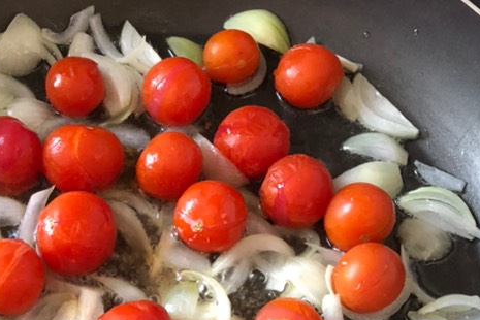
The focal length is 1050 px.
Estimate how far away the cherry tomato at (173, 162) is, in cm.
37.9
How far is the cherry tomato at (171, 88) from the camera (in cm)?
39.1
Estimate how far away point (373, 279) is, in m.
0.361
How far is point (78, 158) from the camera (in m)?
0.375
